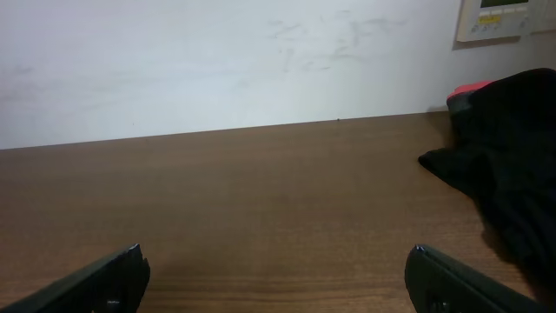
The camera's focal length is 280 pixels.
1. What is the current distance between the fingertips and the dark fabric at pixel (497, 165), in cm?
Measured from the fingertips, the dark fabric at pixel (497, 165) is 36.1 cm away.
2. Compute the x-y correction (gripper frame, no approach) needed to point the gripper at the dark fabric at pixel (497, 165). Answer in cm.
In gripper coordinates, pointing the fingers straight at the dark fabric at pixel (497, 165) calls for a shift of 26.6 cm right and 7.9 cm down.
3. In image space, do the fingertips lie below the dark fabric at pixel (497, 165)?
Yes.
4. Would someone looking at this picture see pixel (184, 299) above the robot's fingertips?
No.
